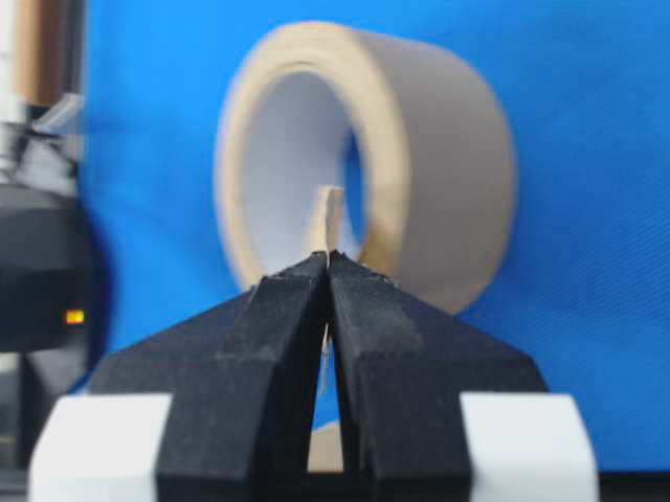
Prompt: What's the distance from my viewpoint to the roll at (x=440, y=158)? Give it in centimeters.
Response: 18.0 cm.

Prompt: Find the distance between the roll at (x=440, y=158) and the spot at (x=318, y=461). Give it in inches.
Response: 4.9 in.

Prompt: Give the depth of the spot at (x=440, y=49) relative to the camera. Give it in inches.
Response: 8.6 in.

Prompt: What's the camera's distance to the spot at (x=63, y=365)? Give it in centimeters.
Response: 53.4 cm.

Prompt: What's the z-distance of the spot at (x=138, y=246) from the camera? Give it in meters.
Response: 0.439 m.

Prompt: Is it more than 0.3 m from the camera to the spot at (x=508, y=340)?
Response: No.

